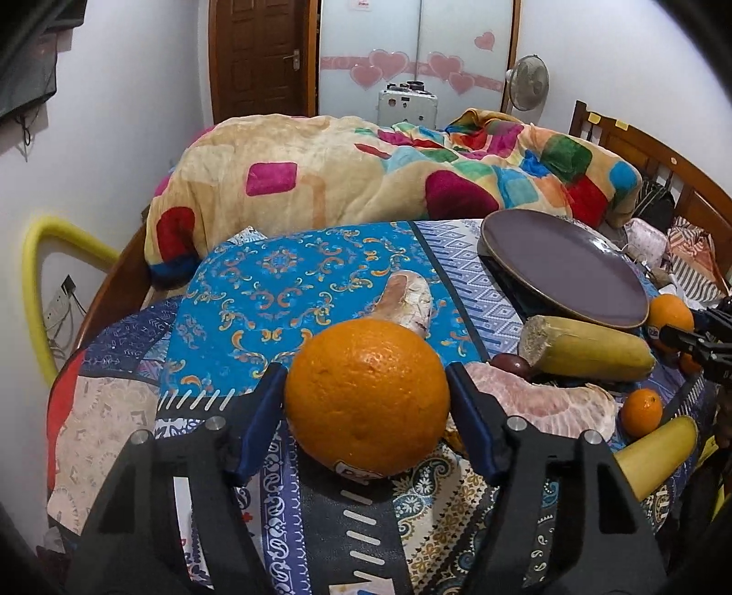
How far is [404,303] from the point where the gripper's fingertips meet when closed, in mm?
51

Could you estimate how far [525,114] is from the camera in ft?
4.879

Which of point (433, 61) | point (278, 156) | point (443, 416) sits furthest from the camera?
point (433, 61)

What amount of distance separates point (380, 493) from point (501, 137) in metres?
1.019

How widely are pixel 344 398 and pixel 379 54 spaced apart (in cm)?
213.8

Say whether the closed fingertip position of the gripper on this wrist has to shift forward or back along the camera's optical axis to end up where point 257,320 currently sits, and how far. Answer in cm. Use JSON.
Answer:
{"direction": "forward", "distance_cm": 5.1}

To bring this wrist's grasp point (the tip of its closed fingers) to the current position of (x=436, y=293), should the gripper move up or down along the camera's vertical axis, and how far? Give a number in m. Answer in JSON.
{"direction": "up", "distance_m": 0.036}

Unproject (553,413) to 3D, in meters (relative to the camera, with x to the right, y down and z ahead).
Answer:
(0.093, 0.060, 0.109)

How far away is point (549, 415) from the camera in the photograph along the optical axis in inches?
4.26

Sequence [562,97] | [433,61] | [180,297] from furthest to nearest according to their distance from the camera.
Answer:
[433,61] > [562,97] > [180,297]

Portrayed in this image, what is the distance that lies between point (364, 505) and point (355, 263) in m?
0.178

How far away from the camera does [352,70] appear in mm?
1471

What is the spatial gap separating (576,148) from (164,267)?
40.81 inches

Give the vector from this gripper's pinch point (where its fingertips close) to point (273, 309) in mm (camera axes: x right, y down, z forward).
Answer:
(-65, -24, 60)

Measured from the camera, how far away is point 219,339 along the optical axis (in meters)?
0.167

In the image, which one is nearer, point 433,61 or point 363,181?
point 363,181

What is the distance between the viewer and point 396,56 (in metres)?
1.421

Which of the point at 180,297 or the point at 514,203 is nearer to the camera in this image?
the point at 180,297

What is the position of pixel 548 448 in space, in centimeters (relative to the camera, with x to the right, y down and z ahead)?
(5.0, 4.3, 5.7)

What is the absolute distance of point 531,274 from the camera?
21.5cm

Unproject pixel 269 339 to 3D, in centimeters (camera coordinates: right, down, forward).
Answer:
(-6.2, 2.8, 17.0)

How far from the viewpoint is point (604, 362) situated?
0.408ft

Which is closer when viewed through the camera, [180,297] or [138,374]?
[138,374]

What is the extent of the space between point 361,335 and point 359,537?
90 mm

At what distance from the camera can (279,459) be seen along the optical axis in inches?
4.47

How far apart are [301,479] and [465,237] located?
25.0 cm

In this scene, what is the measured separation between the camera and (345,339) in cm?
9.6
